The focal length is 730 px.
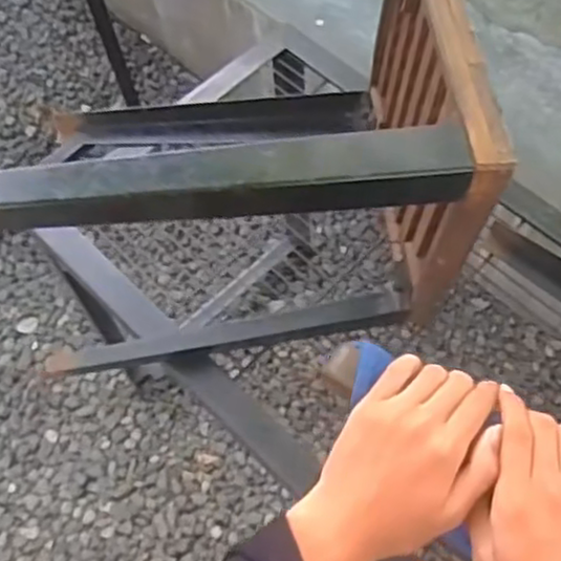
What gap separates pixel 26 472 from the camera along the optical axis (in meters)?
1.541

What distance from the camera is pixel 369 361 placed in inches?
19.18

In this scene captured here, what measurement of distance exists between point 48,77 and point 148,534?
1.283 meters

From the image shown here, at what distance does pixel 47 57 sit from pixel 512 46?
133.4cm

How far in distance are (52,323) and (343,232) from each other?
0.709m

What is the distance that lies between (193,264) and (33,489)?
60.7 centimetres

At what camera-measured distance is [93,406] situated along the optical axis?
5.257 feet

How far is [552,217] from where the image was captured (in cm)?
93.8

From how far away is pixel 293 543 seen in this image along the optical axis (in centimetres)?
42.6

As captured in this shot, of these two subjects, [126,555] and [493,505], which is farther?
[126,555]

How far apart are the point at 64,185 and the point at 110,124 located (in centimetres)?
51.4

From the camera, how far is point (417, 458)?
1.453ft

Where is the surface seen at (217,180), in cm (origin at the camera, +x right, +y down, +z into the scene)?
(-4.9, -7.7, 56.7)

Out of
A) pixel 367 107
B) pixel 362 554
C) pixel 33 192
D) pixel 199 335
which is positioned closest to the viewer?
pixel 362 554

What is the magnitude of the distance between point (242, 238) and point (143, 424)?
1.650ft

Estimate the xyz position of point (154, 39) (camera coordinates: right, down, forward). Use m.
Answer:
(-0.350, -0.672, 2.033)

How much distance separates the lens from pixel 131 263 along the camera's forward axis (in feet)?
5.822

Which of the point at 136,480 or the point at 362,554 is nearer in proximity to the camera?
the point at 362,554

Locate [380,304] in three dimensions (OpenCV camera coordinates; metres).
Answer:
(0.126, 0.030, 0.918)

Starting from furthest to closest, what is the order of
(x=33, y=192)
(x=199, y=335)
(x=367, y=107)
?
(x=367, y=107)
(x=199, y=335)
(x=33, y=192)

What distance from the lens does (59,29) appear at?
6.985 feet

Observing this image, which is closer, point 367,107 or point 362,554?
point 362,554

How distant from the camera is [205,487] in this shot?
4.956 feet
